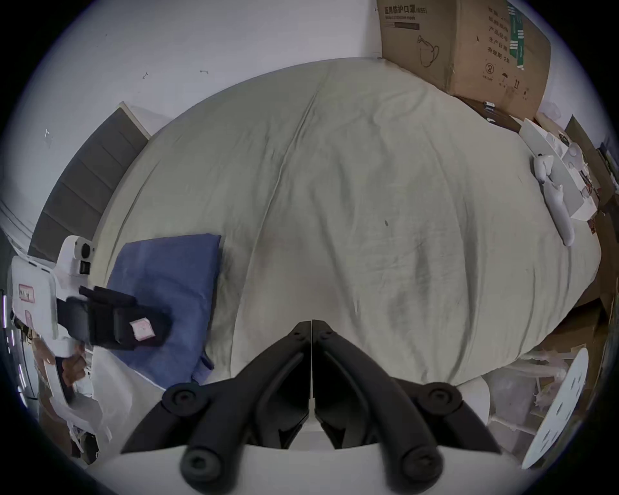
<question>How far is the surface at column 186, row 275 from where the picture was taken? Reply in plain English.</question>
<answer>The distance from the camera to the surface at column 186, row 275 is 7.9 in.</answer>
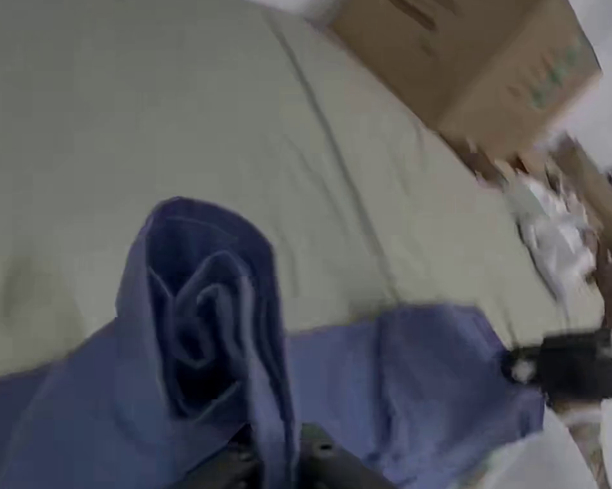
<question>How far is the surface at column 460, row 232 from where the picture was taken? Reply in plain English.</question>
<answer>The distance from the camera to the surface at column 460, row 232 is 21.7 in.</answer>
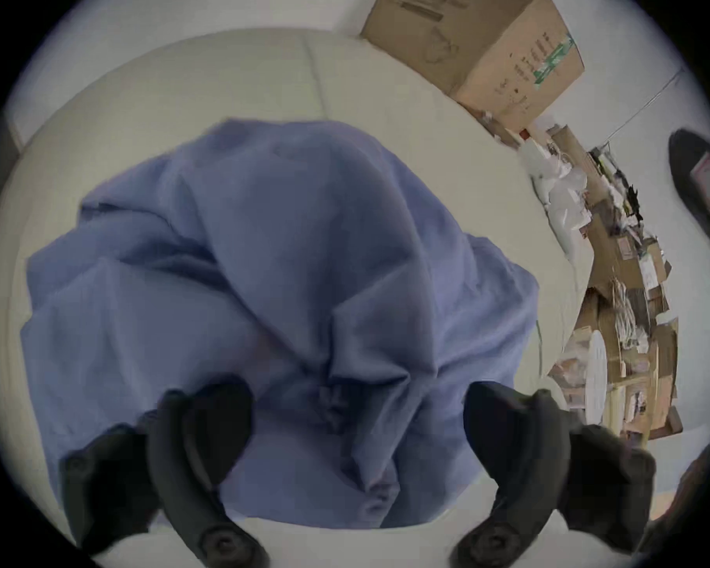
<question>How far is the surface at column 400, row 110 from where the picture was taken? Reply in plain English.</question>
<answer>The distance from the camera to the surface at column 400, row 110 is 10.8 in.</answer>
